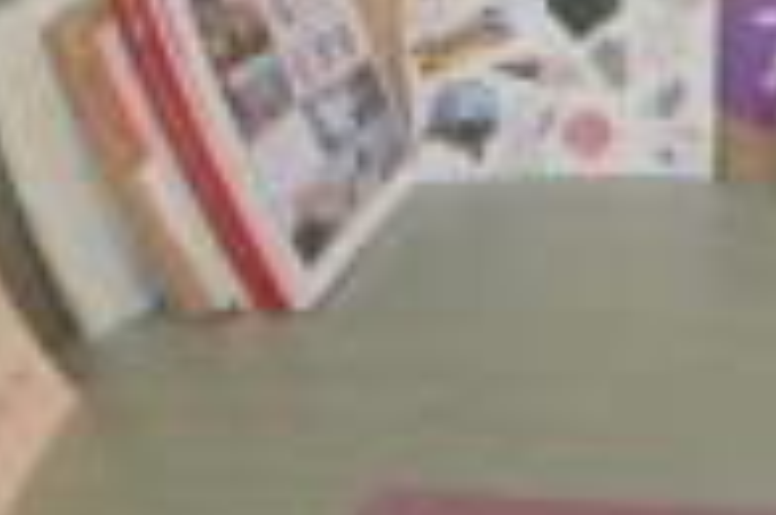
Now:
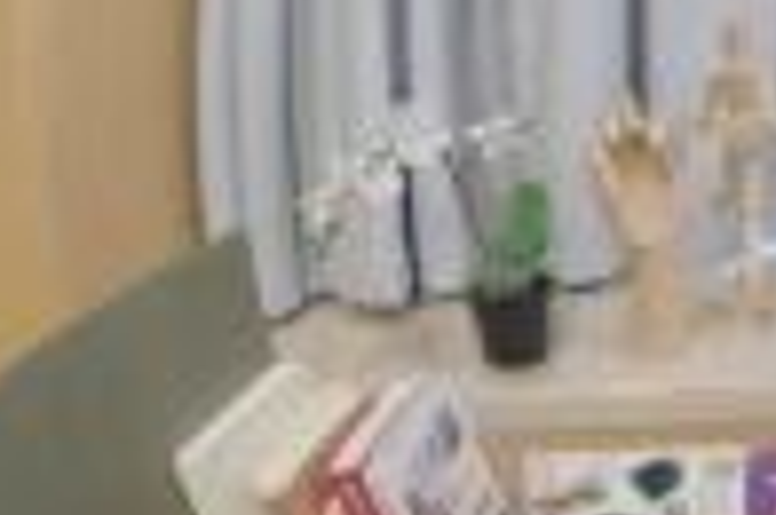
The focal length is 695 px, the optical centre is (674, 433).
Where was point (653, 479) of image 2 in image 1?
[580, 5]
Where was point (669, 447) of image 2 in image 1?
out of view
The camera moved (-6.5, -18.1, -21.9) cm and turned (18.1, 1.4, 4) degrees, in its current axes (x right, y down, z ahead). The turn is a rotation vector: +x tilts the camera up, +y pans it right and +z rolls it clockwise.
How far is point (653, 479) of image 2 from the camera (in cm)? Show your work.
Same point in image 1: (580, 5)
Lens distortion: too large to triangulate
Depth by eye ≈ 66.1 cm
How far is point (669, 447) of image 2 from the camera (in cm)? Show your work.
Same point in image 1: out of view, so can't triangulate
Depth by eye ≈ 65.0 cm
